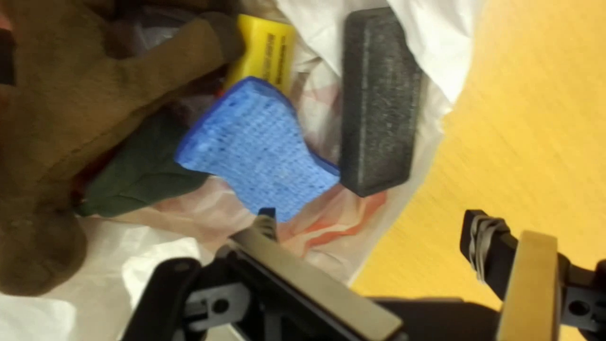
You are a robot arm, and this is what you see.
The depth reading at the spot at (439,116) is 10 inches.
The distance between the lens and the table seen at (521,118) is 11 inches.
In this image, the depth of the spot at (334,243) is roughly 11 inches.
